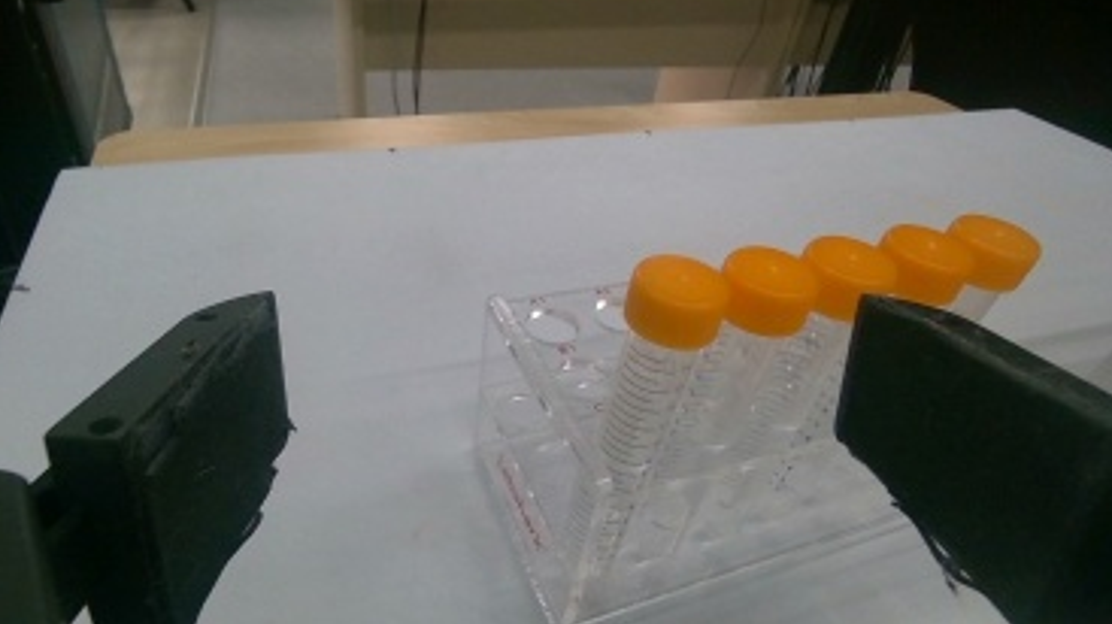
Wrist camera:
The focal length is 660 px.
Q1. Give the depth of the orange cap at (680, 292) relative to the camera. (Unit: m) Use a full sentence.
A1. From the lens, the orange cap at (680, 292) is about 0.137 meters away.

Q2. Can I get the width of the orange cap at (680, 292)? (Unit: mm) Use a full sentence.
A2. Measured across, the orange cap at (680, 292) comes to 20 millimeters.

